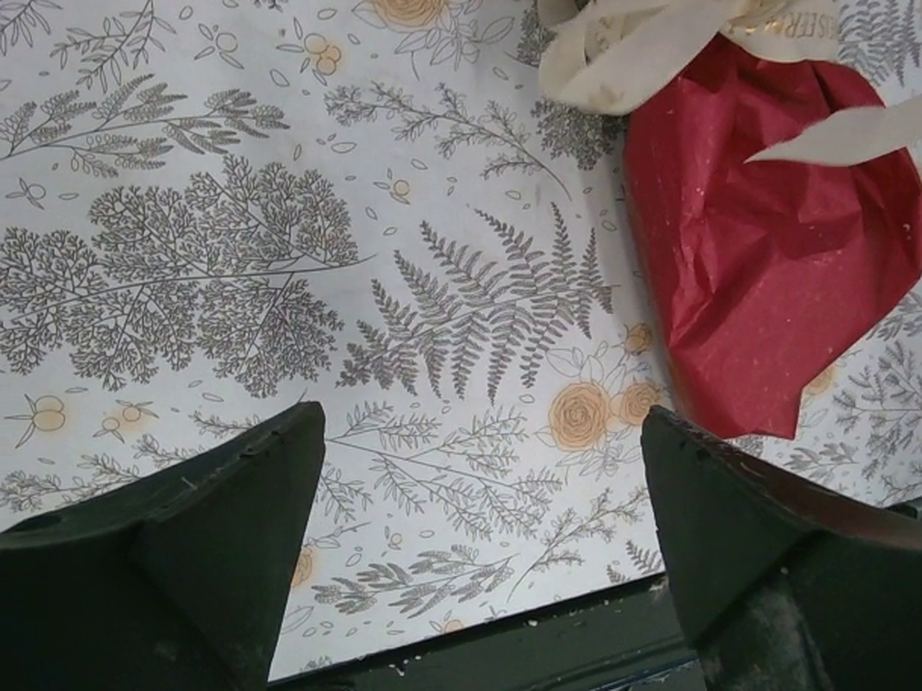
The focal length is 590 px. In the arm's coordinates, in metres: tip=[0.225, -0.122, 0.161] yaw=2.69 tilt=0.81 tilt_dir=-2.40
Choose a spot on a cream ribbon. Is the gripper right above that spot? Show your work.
Cream ribbon: at (616, 50)
Spot straight below the gripper: (368, 340)
Error right in the picture ≈ 0.077 m
Error up in the picture ≈ 0.118 m
Picture right, in the arm's axes = (cos(yaw), sin(yaw)) = (cos(2.69), sin(2.69)) = (-0.900, 0.436)
Picture up, in the arm's axes = (-sin(yaw), cos(yaw)) = (-0.436, -0.900)
Move = error right × picture right + error up × picture up = 0.077 × (-0.900, 0.436) + 0.118 × (-0.436, -0.900) = (-0.121, -0.073) m
Target = tip + move = (0.225, -0.122) + (-0.121, -0.073) = (0.104, -0.195) m
Length of the move = √((-0.121)² + (-0.073)²) = 0.141 m
Lined up (within 0.02 m)? 0.141 ≥ 0.02, so no
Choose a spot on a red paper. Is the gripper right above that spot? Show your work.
Red paper: at (775, 262)
Spot straight below the gripper: (368, 340)
Error right in the picture ≈ 0.175 m
Error up in the picture ≈ 0.040 m
Picture right, in the arm's axes = (cos(yaw), sin(yaw)) = (cos(2.69), sin(2.69)) = (-0.900, 0.436)
Picture up, in the arm's axes = (-sin(yaw), cos(yaw)) = (-0.436, -0.900)
Move = error right × picture right + error up × picture up = 0.175 × (-0.900, 0.436) + 0.040 × (-0.436, -0.900) = (-0.175, 0.040) m
Target = tip + move = (0.225, -0.122) + (-0.175, 0.040) = (0.050, -0.082) m
Length of the move = √((-0.175)² + 0.040²) = 0.180 m
Lined up (within 0.02 m)? 0.180 ≥ 0.02, so no
